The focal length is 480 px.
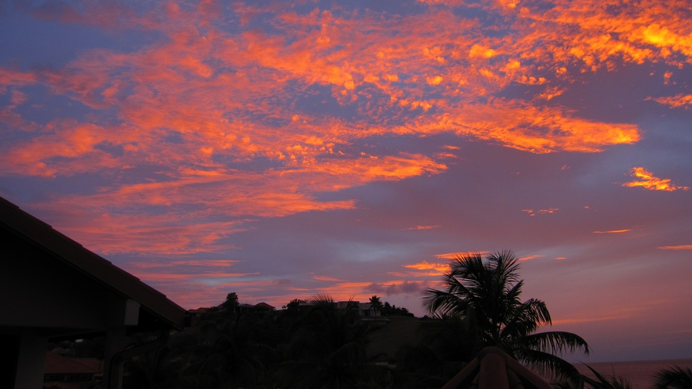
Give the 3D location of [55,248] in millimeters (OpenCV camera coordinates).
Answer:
(-3203, 592, 5348)

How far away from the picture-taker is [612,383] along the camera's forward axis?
12172 mm

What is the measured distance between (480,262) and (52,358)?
2403 cm

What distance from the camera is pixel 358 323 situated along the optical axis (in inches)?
1145

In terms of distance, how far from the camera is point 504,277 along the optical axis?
15594mm

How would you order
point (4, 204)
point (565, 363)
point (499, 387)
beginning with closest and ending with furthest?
point (499, 387)
point (4, 204)
point (565, 363)

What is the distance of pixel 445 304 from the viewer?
53.6 feet

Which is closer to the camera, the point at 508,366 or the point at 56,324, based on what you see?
the point at 508,366

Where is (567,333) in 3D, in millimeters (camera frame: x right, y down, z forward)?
(6681, 4201, 14602)

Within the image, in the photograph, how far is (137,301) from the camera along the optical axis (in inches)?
234

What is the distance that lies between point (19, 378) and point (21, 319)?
1.24m

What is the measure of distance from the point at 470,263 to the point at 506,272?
116 centimetres

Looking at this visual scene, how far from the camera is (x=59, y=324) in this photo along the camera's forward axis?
226 inches

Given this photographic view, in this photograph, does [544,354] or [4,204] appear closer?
[4,204]

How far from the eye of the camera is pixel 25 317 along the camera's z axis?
17.8ft

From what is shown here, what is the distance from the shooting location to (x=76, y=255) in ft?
17.9

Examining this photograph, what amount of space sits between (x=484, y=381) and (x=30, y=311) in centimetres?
497

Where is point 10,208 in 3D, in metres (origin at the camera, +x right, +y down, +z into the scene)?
(-3.54, 0.15, 5.11)

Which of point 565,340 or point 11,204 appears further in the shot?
point 565,340

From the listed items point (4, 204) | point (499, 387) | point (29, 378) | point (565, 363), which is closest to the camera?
point (499, 387)

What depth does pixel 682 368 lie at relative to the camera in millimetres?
13070

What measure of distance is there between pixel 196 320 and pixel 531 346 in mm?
11655

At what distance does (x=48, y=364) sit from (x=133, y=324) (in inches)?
998
